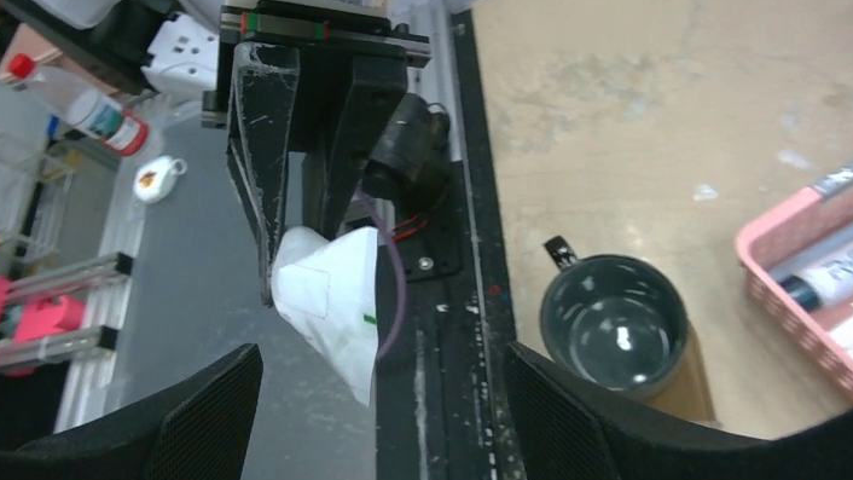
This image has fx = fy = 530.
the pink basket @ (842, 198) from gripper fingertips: 0.378m
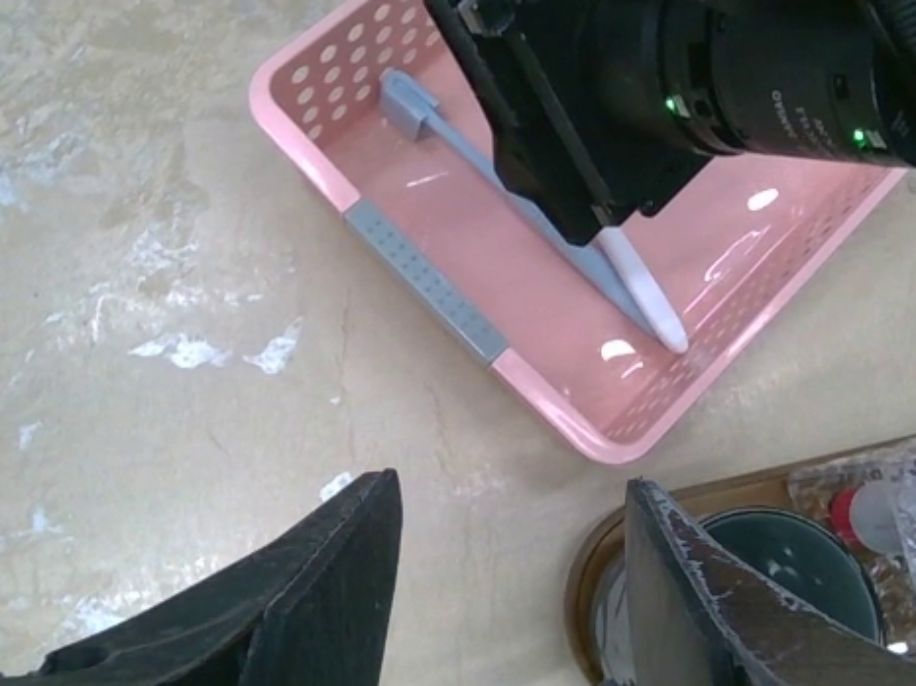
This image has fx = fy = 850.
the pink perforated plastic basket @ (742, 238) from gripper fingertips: 0.318m
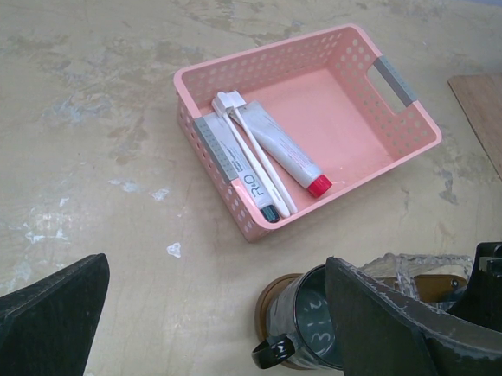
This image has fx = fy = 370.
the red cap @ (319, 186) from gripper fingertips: 0.346m
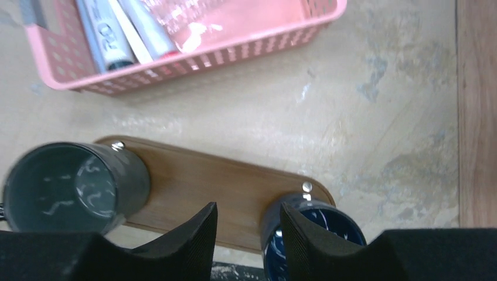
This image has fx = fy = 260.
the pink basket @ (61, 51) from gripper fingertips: 0.254m
